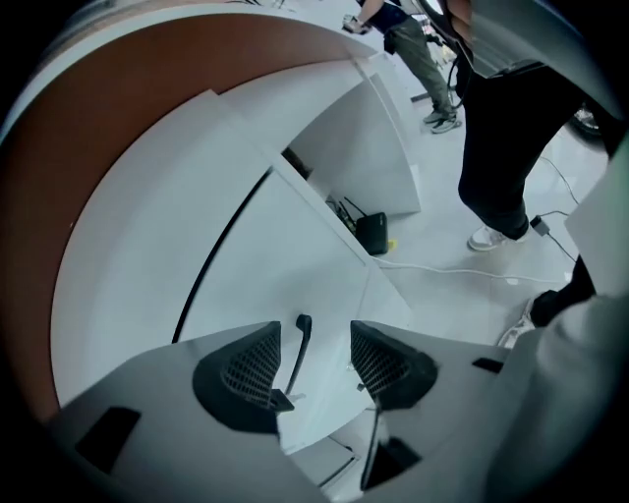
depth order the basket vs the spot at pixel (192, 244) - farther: Basket not found.
deeper of the black box and the spot at pixel (282, 328): The black box.
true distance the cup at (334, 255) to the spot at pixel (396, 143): No cup in view.
the slim black handle camera distance: 4.4 inches.
